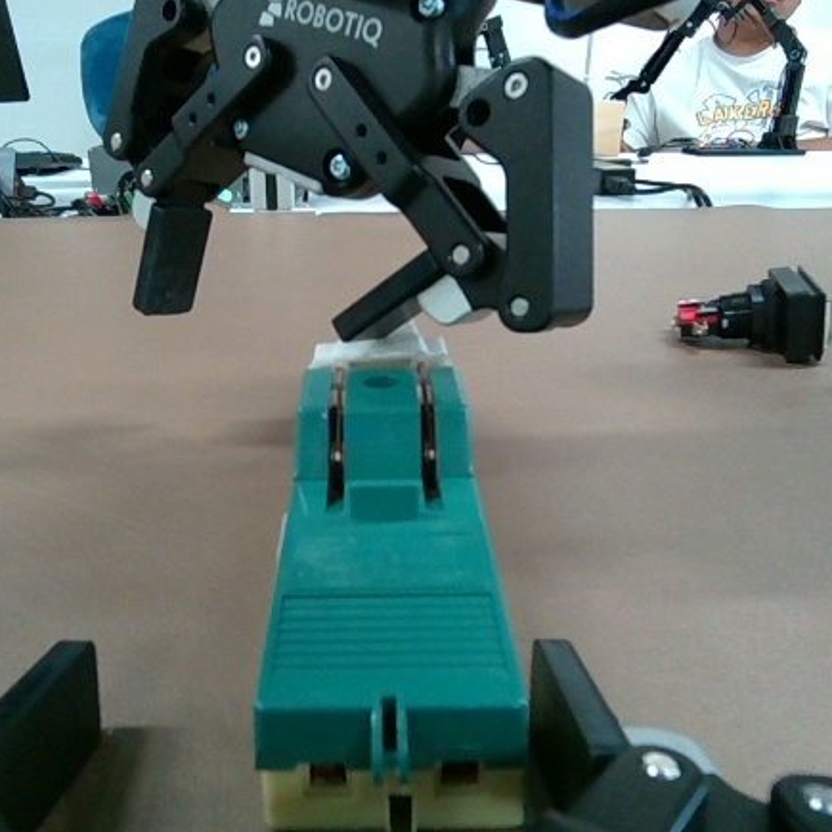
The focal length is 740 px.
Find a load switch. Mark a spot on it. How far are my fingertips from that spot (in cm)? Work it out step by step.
Where the fingertips would meet: pixel (317, 682), depth ≈ 16.4 cm
Load switch: pixel (387, 605), depth ≈ 13.8 cm
Ahead = object depth − fingertip depth = 13.8 − 16.4 = -2.6 cm
Right of the fingertips ≈ 1.5 cm
Down from the fingertips ≈ -2.5 cm
Straight-line distance = √(ahead² + right² + down²) = √((-2.6)² + 1.5² + (-2.5)²) = 3.9 cm
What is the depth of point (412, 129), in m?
0.187
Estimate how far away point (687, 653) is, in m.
0.169
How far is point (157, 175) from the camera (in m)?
0.233
